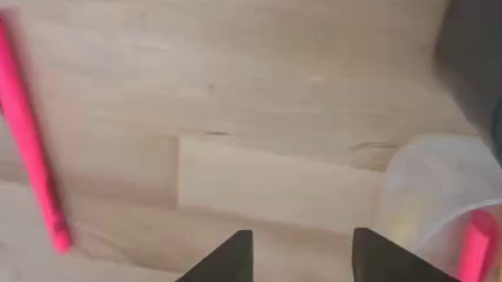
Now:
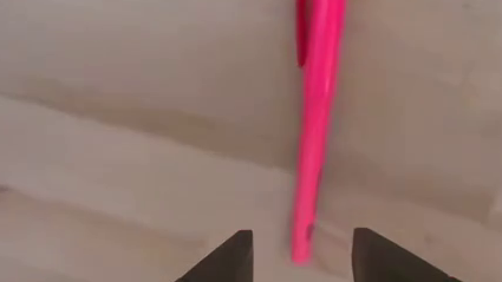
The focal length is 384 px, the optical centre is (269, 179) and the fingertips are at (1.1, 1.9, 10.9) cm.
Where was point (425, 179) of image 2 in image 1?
[126, 185]
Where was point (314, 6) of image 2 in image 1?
out of view
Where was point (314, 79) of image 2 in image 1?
[16, 127]
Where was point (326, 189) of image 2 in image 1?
[66, 198]
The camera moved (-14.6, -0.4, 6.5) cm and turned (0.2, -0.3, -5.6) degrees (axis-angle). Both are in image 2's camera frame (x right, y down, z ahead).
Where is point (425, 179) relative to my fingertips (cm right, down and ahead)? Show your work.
Same point in image 1: (126, 185)
Lens distortion: small
Corrected for the turn = (126, 185) rotated by (-0.2, 0.3, 5.6) degrees = (128, 172)
Shift in x = 128 - 425 = -297 px
Pixels from centre = 128 - 269 = -141 px
Depth = (focal length * move right - pixels from centre * move ahead) / shift = (384 * (-14.6) - (-141) * 6.5) / (-297) = (-5606.4 - (-916.5)) / (-297) = -4689.9 / (-297) = 15.8 cm
Right of the camera = (x - centre x) * depth / focal length = (425 - 269) * 15.8 / 384 = 6.4 cm
Down from the camera = (y - centre y) * depth / focal length = (179 - 179) * 15.8 / 384 = 0.0 cm
From the fingertips = (right, down, depth) - fingertips = (6.4, 0.0, 15.8) - (1.1, 1.9, 10.9) = (5.3, -1.9, 4.9) cm
Between the fingers? no
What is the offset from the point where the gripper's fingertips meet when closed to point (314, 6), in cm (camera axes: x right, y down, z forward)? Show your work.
Same point in image 1: out of view, so can't triangulate
Depth by eye: about 12.6 cm
Right of the camera = (x - centre x) * depth / focal length = (314 - 269) * 12.6 / 384 = 1.5 cm
Down from the camera = (y - centre y) * depth / focal length = (6 - 179) * 12.6 / 384 = -5.7 cm
From the fingertips = (right, down, depth) - fingertips = (1.5, -5.7, 12.6) - (1.1, 1.9, 10.9) = (0.4, -7.6, 1.7) cm
Between the fingers? no
